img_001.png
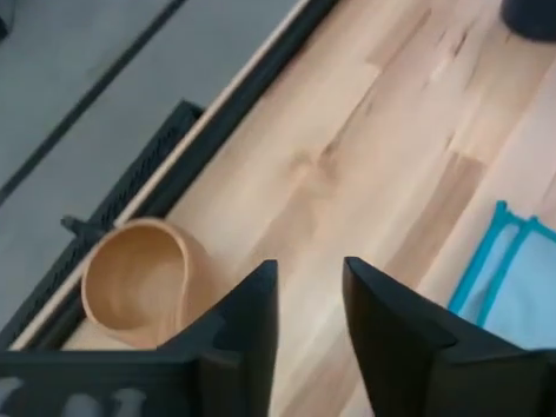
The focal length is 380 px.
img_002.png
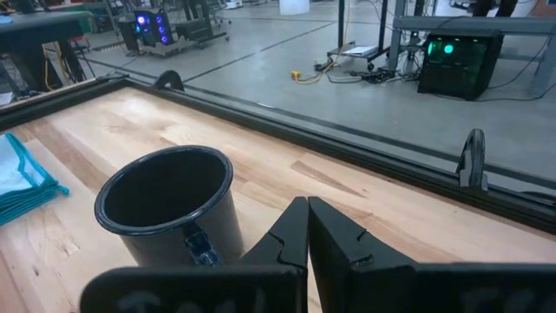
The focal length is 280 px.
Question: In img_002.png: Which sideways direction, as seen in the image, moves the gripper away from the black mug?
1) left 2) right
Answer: 2) right

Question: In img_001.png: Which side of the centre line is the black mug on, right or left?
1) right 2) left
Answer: 1) right

